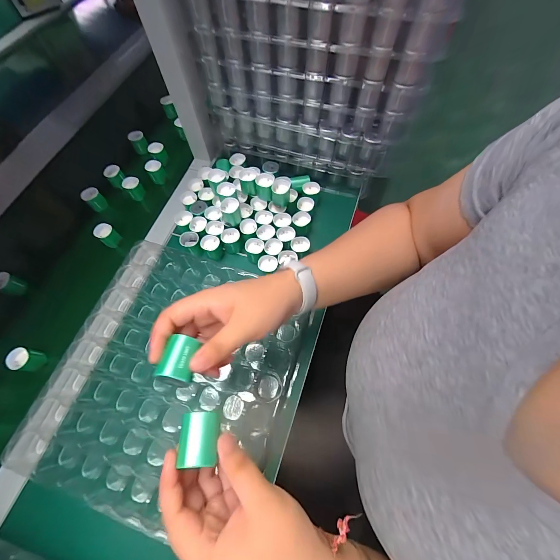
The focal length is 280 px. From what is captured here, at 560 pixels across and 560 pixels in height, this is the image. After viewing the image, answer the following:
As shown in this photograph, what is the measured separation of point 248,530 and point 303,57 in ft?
1.629

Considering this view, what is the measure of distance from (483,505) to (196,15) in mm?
555

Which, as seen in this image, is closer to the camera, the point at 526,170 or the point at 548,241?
the point at 548,241

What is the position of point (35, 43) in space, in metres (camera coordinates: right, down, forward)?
(-0.818, -0.792, 0.939)

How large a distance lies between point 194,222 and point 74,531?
0.456 meters

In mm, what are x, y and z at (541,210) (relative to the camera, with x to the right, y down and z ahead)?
(160, -42, 172)

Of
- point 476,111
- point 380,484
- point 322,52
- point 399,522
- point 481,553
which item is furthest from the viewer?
point 476,111

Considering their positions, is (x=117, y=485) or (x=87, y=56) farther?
(x=87, y=56)

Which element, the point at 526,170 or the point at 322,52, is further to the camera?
the point at 322,52

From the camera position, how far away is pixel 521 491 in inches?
5.88

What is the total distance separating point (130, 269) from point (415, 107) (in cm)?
47.4

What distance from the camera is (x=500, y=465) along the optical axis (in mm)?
159

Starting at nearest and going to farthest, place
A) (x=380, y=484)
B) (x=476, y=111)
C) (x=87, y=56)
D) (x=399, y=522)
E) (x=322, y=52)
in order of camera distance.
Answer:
(x=399, y=522)
(x=380, y=484)
(x=322, y=52)
(x=476, y=111)
(x=87, y=56)

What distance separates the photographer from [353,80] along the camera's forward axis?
362mm

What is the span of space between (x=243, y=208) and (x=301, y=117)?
0.173m

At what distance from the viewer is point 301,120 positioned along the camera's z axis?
459mm

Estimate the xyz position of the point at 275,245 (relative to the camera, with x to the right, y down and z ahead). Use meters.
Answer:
(-0.008, -0.056, 0.456)

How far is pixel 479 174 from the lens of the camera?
0.770ft

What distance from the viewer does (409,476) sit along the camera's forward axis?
0.196 m

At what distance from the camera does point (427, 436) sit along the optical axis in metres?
0.193

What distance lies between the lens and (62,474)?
0.347 meters

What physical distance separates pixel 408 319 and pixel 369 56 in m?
0.316

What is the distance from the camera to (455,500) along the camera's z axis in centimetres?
17.2
